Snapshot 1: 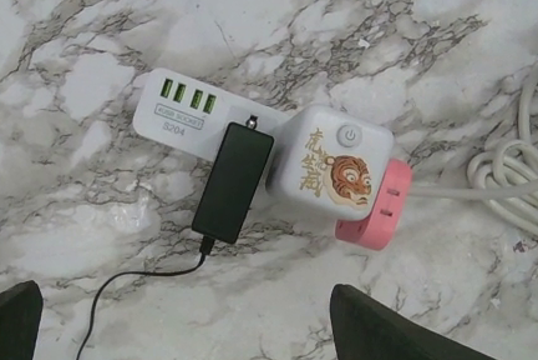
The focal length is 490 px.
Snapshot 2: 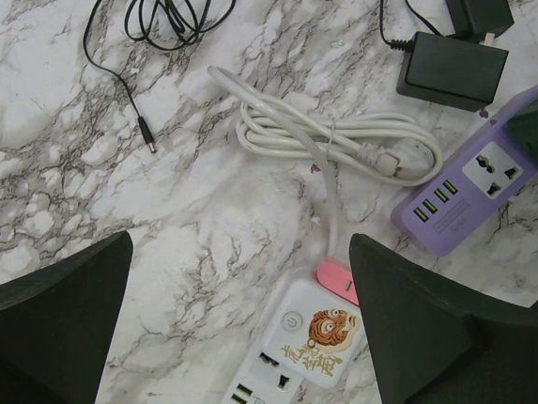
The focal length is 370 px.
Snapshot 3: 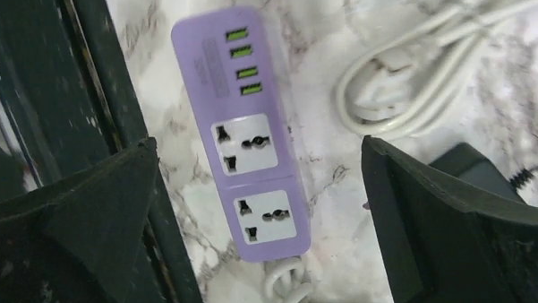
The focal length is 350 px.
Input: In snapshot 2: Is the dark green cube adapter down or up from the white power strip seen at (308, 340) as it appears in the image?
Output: Up.
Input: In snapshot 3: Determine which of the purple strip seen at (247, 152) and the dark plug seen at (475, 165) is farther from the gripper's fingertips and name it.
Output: The dark plug.
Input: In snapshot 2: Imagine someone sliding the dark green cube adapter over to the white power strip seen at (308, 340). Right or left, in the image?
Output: Left.
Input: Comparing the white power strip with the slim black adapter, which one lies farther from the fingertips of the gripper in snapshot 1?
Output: The white power strip.
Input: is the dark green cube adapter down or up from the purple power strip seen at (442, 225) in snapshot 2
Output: Up.
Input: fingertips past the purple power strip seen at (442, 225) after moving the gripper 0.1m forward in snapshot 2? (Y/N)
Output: Y.
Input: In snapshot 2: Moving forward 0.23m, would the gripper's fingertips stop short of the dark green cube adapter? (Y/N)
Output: N.
